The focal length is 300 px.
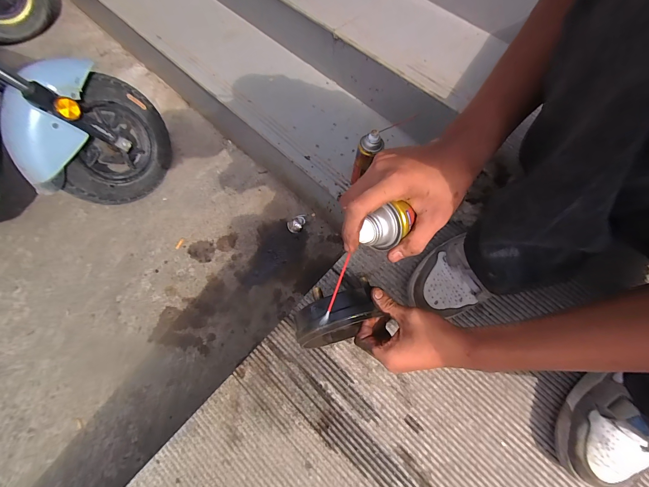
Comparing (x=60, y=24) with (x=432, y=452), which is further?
(x=60, y=24)

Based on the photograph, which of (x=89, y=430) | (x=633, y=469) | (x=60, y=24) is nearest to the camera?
(x=633, y=469)

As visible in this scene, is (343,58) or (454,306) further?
(343,58)

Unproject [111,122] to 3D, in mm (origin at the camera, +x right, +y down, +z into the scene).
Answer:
(-625, -354, 889)

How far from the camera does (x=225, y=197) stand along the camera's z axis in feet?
3.328

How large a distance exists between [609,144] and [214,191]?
101.4cm

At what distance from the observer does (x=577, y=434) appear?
0.400 meters

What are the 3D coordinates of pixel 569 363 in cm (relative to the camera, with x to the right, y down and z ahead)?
(22.5, 11.1, 28.0)

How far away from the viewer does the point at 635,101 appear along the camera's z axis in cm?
14.9

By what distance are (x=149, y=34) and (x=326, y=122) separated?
0.721 metres

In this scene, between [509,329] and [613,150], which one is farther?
[509,329]

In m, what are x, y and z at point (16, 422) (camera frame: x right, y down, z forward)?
(-0.760, 0.442, 0.748)

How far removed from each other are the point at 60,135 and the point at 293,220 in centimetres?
62.0

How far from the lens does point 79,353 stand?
813 millimetres

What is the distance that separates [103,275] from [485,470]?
1.029 meters

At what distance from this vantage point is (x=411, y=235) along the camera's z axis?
28.0cm

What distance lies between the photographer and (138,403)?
30.05 inches

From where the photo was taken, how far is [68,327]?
838mm

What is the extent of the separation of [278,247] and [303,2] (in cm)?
74.9

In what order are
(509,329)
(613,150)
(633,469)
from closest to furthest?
(613,150)
(509,329)
(633,469)

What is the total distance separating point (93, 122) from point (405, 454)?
0.995m

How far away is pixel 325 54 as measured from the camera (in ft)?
3.393

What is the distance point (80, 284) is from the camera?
89.2 centimetres
